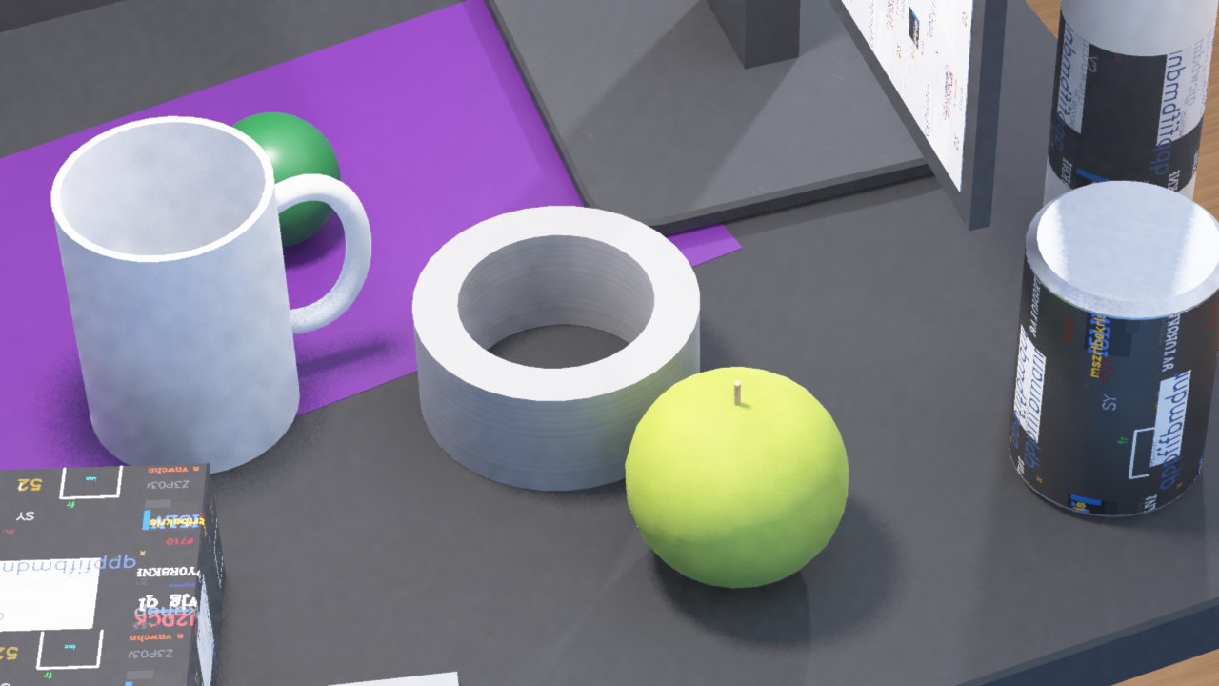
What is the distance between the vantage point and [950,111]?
1152 millimetres

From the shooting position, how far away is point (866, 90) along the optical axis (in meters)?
1.422

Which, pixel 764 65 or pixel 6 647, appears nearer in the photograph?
pixel 6 647

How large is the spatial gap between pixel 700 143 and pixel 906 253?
0.103 metres

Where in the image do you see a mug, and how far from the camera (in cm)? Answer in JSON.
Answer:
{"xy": [198, 312], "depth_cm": 122.1}

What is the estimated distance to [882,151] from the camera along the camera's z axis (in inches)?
54.82

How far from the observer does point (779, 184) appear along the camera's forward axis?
1.378 meters

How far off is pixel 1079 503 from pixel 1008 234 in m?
0.163

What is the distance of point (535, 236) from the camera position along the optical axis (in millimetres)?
1300

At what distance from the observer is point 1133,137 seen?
50.99 inches

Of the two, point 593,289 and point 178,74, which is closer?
point 593,289

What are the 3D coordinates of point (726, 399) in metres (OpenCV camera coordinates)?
(0.042, 0.020, 1.192)

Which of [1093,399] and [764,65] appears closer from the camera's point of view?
[1093,399]

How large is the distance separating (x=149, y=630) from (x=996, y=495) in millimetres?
331

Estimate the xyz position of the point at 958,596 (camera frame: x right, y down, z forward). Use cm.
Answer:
(12.9, 9.4, 122.2)

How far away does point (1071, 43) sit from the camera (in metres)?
1.284

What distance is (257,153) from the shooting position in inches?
48.92

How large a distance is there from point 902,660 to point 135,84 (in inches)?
18.22
